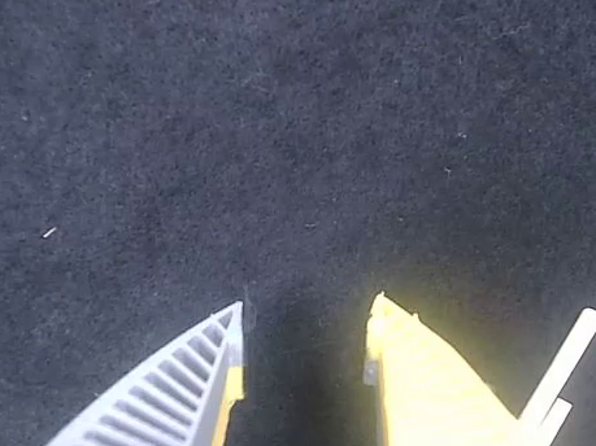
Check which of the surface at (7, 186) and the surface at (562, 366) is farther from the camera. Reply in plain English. Measured from the camera, the farther of the surface at (7, 186) and the surface at (562, 366) is the surface at (562, 366).
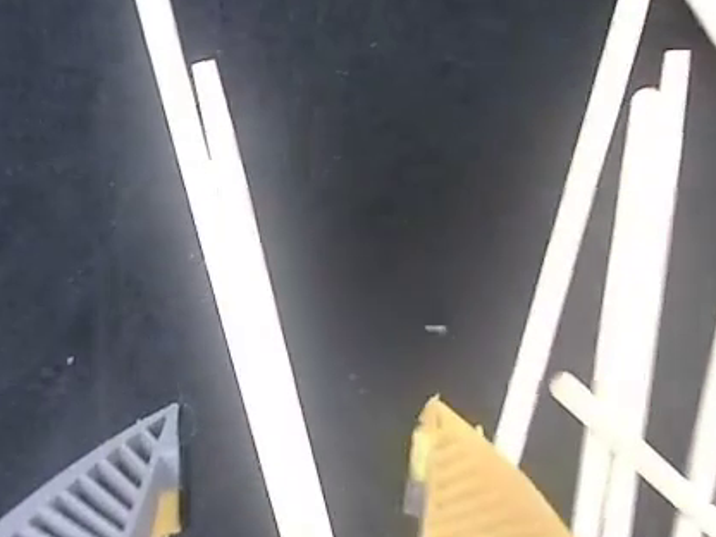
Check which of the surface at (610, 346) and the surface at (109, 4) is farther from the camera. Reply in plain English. Measured from the camera, the farther of the surface at (610, 346) and the surface at (109, 4) is the surface at (610, 346).
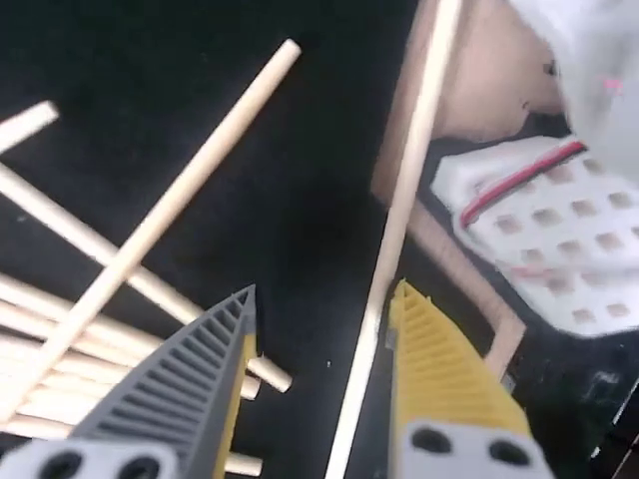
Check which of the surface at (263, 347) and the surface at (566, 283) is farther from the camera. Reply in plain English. Measured from the camera, the farther of the surface at (263, 347) and the surface at (566, 283) is the surface at (263, 347).
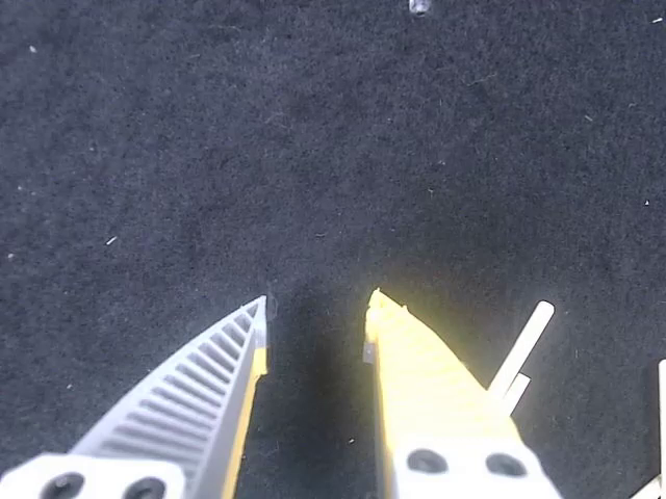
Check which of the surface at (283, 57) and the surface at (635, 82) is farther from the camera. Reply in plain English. Measured from the camera, the farther of the surface at (283, 57) and the surface at (635, 82) is the surface at (635, 82).
